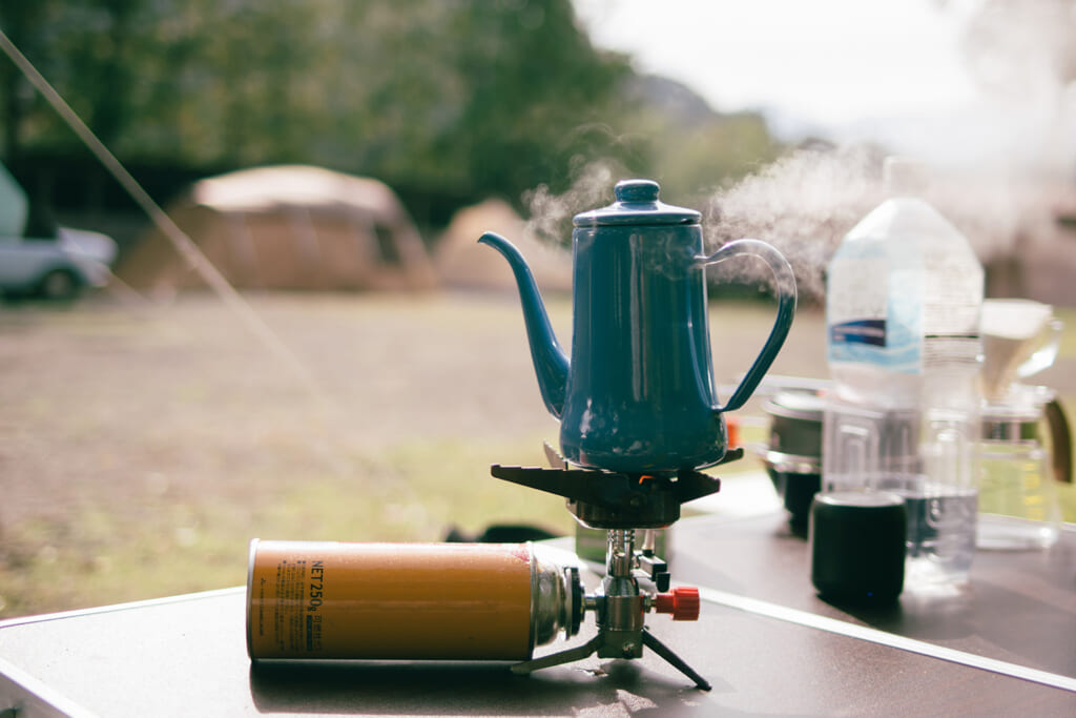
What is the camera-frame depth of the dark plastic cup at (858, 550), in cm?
95.9
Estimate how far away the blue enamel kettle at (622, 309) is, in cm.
74.1
